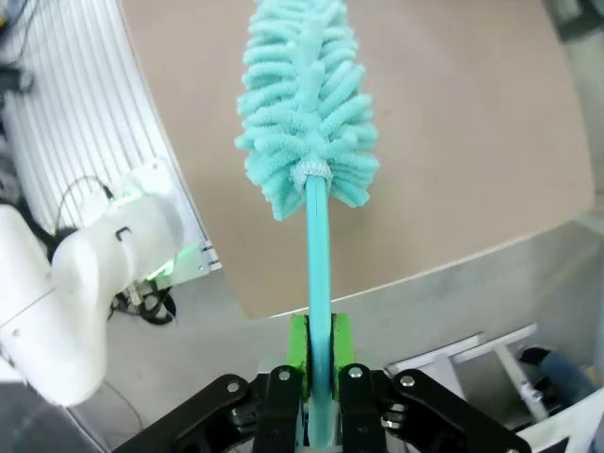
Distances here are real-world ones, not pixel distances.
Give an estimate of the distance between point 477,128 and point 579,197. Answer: About 0.195 m.
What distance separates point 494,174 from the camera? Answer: About 0.387 m.
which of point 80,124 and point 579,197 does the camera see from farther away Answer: Point 80,124.
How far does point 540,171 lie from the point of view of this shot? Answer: About 0.370 m.
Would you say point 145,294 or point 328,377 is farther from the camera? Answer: Point 145,294.
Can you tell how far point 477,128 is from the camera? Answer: About 0.375 m.
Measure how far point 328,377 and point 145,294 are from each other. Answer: About 0.582 m.
